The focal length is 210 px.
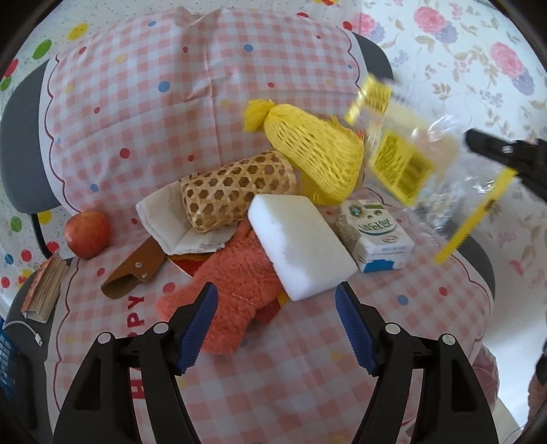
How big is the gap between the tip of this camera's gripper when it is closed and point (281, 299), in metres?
0.059

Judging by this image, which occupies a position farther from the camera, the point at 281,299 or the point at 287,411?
the point at 281,299

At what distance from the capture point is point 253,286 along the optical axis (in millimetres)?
175

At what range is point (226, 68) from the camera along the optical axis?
0.215m

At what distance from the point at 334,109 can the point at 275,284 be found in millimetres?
309

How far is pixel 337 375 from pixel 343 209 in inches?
8.05

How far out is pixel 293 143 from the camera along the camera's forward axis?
23.8cm

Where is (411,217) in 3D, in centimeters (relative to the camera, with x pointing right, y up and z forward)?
(24.3, 2.8, 32.0)

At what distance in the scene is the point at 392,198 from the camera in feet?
1.209

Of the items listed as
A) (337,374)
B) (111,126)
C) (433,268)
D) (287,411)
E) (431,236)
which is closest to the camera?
(287,411)

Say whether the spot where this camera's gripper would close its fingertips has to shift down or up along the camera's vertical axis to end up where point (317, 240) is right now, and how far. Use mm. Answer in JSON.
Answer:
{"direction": "up", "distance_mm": 28}

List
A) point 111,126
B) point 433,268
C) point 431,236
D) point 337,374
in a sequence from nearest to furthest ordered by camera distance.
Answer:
point 337,374 < point 111,126 < point 433,268 < point 431,236

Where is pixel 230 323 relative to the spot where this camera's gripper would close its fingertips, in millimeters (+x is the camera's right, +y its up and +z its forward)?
(-33, -32, 11)

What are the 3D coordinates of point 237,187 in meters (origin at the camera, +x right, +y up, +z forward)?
(-0.044, 0.051, 0.235)

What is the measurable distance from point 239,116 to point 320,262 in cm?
22.5

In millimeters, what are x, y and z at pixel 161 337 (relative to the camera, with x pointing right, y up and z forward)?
(-44, -40, 65)

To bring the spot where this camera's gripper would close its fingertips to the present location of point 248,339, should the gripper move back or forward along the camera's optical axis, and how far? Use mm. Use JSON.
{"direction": "forward", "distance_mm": 25}

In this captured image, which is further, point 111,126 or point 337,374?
point 111,126

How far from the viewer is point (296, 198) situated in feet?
0.717

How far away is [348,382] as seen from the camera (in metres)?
0.126

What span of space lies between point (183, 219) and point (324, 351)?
0.215 m

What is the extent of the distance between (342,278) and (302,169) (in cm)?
14.8

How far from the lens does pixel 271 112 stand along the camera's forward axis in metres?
0.242

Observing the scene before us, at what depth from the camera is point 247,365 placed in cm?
13.6

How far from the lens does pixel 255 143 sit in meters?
0.293

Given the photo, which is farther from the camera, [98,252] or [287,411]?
[98,252]

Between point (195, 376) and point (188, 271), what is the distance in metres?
0.109
